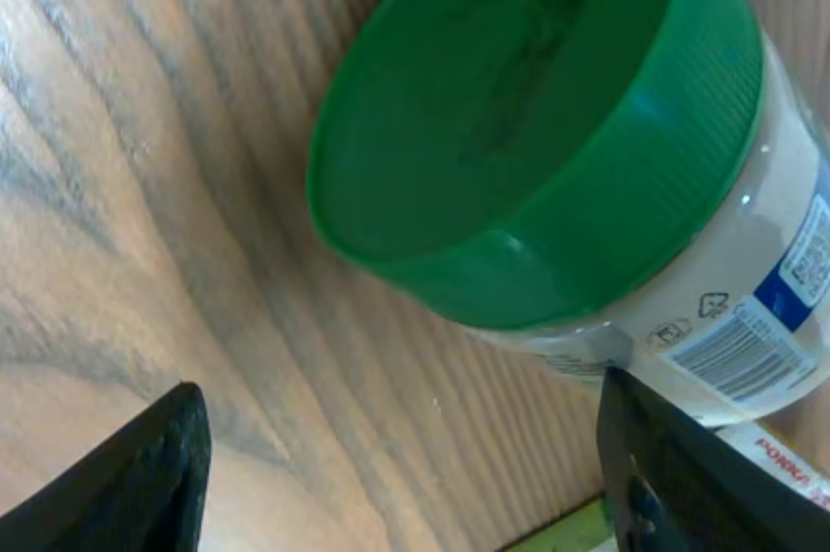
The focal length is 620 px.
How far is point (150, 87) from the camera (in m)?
0.106
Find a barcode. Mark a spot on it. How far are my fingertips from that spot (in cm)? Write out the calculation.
Where the fingertips would meet: pixel (389, 433), depth ≈ 9.5 cm
Barcode: pixel (744, 359), depth ≈ 9.7 cm
Forward = object depth - fingertip depth = 9.7 - 9.5 = 0.2 cm
Right of the fingertips ≈ 5.6 cm
Down from the fingertips ≈ -1.0 cm
Straight-line distance = sqrt(forward^2 + right^2 + down^2) = sqrt(0.2^2 + 5.6^2 + (-1.0)^2) = 5.7 cm
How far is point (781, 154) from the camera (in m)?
0.087
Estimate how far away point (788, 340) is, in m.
0.098
